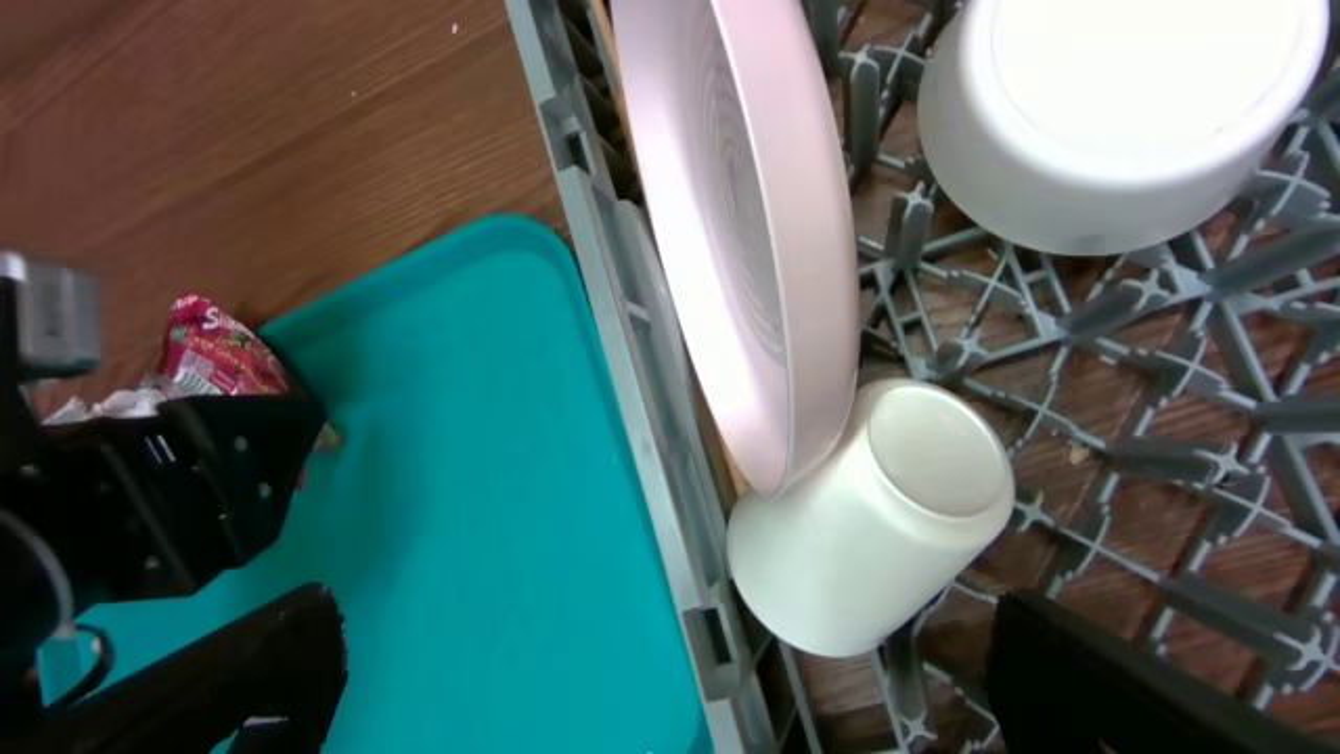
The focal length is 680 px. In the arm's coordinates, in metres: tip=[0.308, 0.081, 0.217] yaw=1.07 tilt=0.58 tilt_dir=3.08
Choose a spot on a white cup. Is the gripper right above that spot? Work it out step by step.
White cup: at (849, 545)
Going straight down, the gripper lands at: (769, 519)
Offset right in the picture ≈ 0.024 m
Offset up in the picture ≈ -0.005 m
Picture right, in the arm's axes = (cos(yaw), sin(yaw)) = (cos(1.07), sin(1.07)) = (0.480, 0.877)
Picture up, in the arm's axes = (-sin(yaw), cos(yaw)) = (-0.877, 0.480)
Move = offset right × picture right + offset up × picture up = 0.024 × (0.480, 0.877) + (-0.005) × (-0.877, 0.480) = (0.016, 0.019) m
Target = tip + move = (0.308, 0.081) + (0.016, 0.019) = (0.324, 0.100) m
Length of the move = √(0.016² + 0.019²) = 0.025 m
Lined up (within 0.02 m)? 0.025 ≥ 0.02, so no
